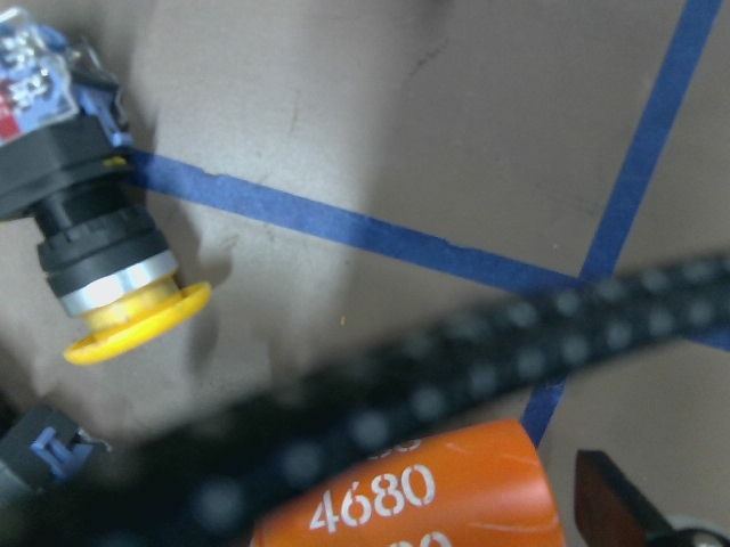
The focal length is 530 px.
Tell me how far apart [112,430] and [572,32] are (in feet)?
0.593

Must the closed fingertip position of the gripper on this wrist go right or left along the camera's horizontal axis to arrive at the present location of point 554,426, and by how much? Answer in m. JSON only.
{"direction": "right", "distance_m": 0.050}

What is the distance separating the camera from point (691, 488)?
18.9 centimetres

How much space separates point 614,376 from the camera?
174 millimetres

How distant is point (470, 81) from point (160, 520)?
142 mm

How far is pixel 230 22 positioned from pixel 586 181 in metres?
0.109

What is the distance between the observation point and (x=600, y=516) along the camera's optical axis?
5.04 inches

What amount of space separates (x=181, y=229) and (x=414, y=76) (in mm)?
78

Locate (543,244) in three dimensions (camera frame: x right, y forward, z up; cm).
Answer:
(5.3, 16.0, 0.9)

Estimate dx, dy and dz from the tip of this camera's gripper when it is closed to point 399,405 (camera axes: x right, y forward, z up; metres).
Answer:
(-0.003, 0.000, 0.018)

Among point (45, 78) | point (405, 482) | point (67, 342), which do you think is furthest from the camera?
point (67, 342)

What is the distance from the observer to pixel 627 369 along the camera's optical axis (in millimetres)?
174

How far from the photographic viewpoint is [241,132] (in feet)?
0.478

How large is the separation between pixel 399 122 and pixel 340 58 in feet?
0.076

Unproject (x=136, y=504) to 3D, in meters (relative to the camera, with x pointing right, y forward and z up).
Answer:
(-0.061, 0.140, -0.061)

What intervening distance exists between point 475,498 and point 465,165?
0.090 meters

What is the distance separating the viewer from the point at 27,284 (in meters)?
0.153

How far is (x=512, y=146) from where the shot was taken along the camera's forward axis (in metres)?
0.152

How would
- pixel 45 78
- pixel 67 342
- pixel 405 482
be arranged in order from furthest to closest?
pixel 67 342 > pixel 405 482 > pixel 45 78

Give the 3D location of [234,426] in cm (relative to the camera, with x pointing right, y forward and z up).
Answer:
(-4.1, 16.1, -4.6)

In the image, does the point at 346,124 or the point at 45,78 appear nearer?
the point at 45,78

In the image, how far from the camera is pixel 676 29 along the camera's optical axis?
5.74 inches

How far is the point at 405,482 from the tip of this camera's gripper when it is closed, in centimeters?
2.2

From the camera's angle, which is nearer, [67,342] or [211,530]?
[211,530]

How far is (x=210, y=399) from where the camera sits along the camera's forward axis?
6.59 inches

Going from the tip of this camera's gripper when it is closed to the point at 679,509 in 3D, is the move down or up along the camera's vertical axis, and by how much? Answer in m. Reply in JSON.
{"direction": "down", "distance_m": 0.028}
